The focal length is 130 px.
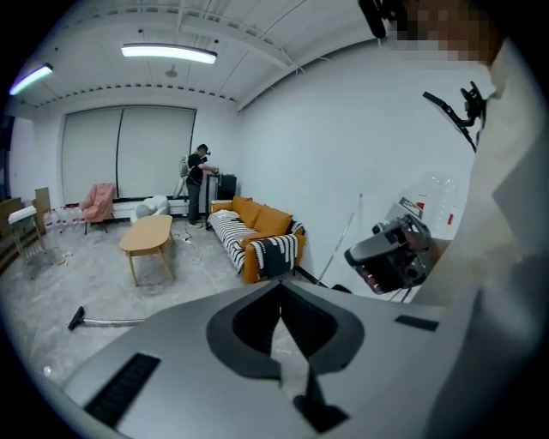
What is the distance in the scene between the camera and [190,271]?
1271mm

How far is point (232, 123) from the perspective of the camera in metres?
2.59

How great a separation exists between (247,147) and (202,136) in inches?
44.58

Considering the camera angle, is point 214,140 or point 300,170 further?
point 214,140

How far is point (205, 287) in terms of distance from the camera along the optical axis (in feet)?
3.69

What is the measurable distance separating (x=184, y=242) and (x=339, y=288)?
7.166 ft

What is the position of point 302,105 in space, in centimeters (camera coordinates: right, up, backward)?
(32.3, 140.6, -128.6)

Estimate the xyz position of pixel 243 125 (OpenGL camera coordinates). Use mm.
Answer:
(-744, 2123, -2541)

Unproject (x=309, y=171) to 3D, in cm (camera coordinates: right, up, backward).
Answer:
(36.0, 51.4, -134.9)

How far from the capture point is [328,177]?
3.855 ft

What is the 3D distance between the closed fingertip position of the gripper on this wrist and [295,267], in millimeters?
1628

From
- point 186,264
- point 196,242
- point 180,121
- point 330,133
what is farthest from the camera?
point 180,121

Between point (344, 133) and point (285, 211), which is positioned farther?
point (285, 211)

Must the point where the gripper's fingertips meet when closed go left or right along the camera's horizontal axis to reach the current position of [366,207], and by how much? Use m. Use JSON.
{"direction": "right", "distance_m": 0.724}

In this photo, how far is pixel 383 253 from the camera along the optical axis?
0.15m

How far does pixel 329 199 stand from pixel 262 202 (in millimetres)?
1202

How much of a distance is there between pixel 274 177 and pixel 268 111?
3.947ft

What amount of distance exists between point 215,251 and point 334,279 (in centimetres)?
155.8

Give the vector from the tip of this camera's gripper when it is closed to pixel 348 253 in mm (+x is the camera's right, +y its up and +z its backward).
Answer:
(94, 5, -57)

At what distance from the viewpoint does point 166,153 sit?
7.268 feet

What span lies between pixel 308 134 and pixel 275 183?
2.564ft

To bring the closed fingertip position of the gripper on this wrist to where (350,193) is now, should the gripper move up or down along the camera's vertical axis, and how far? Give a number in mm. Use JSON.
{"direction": "up", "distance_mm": 276}

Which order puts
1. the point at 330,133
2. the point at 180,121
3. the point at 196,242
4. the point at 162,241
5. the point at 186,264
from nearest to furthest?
the point at 162,241
the point at 330,133
the point at 186,264
the point at 196,242
the point at 180,121

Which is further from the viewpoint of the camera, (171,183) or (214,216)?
(171,183)

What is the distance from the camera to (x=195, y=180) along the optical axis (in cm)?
214.0

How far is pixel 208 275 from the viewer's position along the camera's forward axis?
4.219ft

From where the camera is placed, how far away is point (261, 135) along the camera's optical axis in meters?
2.01
